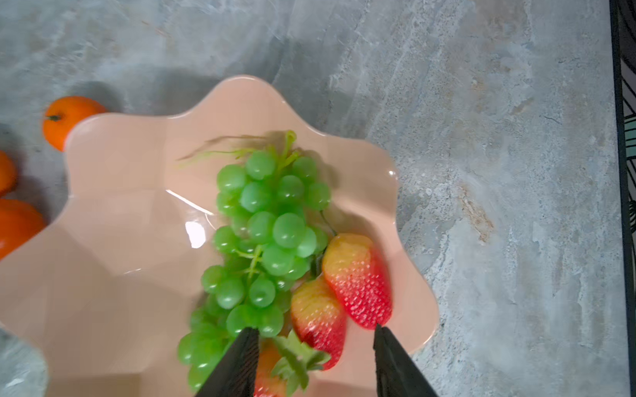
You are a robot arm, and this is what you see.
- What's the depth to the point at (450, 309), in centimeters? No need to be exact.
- I'd say 24 centimeters.
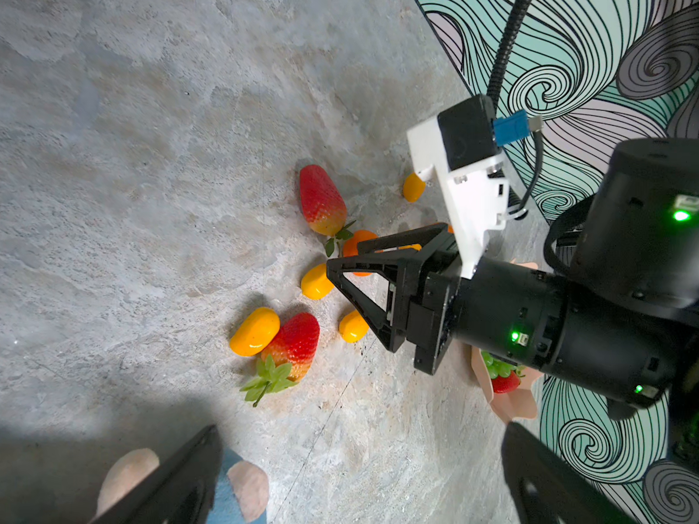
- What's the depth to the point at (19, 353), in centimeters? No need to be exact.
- I'd say 16 centimeters.
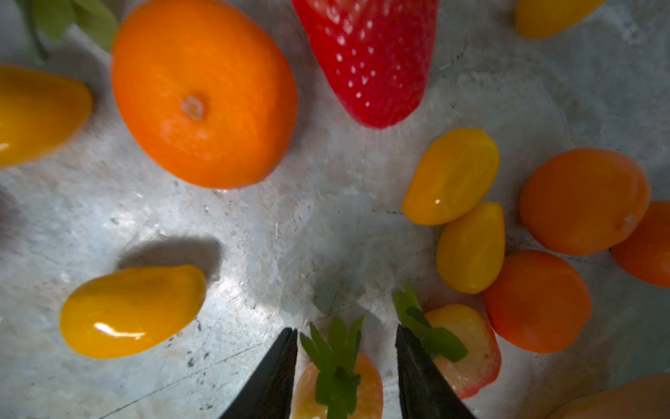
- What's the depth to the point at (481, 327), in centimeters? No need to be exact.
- I'd say 10 centimeters.
